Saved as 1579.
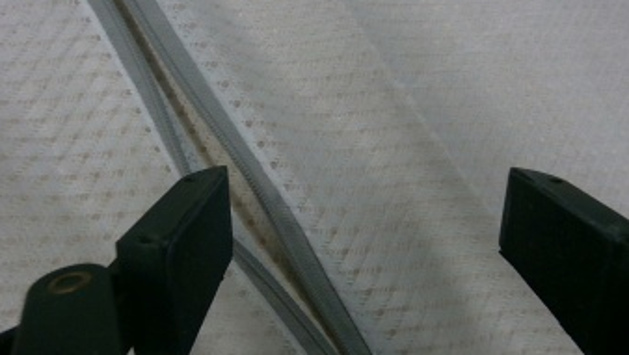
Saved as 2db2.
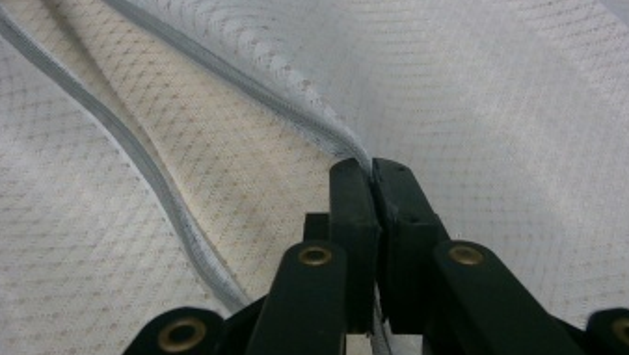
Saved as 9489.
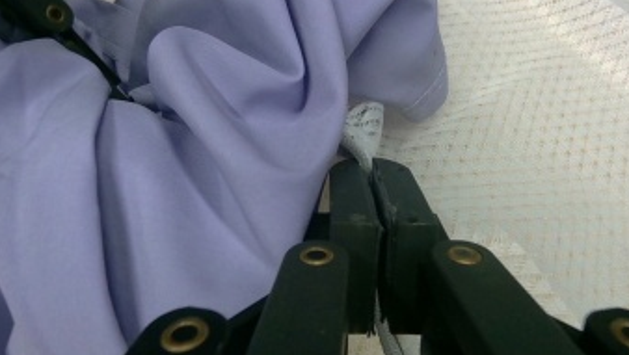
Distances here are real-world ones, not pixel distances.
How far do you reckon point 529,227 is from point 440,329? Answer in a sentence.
The direct distance between point 529,227 and point 440,329 works out to 4.8 in.
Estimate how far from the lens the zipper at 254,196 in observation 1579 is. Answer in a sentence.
From where the picture was taken, the zipper at 254,196 in observation 1579 is about 5.2 in away.
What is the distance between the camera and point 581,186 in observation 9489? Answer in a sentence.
From where the picture was taken, point 581,186 in observation 9489 is about 6.9 in away.
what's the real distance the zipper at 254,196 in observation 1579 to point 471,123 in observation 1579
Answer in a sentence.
In the real scene, the zipper at 254,196 in observation 1579 and point 471,123 in observation 1579 are separated by 3.1 in, point to point.
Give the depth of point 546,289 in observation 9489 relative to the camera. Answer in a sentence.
The depth of point 546,289 in observation 9489 is 6.4 in.
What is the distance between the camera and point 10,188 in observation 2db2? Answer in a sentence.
Point 10,188 in observation 2db2 is at a depth of 6.5 in.
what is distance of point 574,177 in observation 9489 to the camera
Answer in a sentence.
By my estimate, point 574,177 in observation 9489 is 7.0 in from the camera.
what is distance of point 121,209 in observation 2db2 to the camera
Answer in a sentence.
Point 121,209 in observation 2db2 lies at roughly 6.4 in from the camera.
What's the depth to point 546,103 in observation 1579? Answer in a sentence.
From the lens, point 546,103 in observation 1579 is about 5.6 in away.
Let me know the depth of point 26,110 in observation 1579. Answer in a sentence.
Looking through the camera, point 26,110 in observation 1579 is about 5.2 in away.
